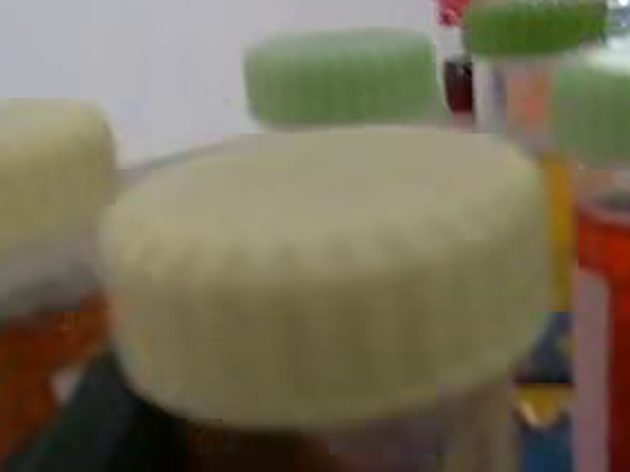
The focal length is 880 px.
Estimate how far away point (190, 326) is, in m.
0.061
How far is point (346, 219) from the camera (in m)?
0.063
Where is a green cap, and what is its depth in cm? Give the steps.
Position in the image: (310, 76)
Edges: (245, 83), (434, 72)
Size in pixels = √((434 − 245)² + (83 − 72)²) = 189 px
Physical size ≈ 3.4 cm
Depth = focal length × physical size ÷ size in pixels = 880 × 3.4 ÷ 189 = 15.8 cm
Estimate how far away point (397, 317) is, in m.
0.060
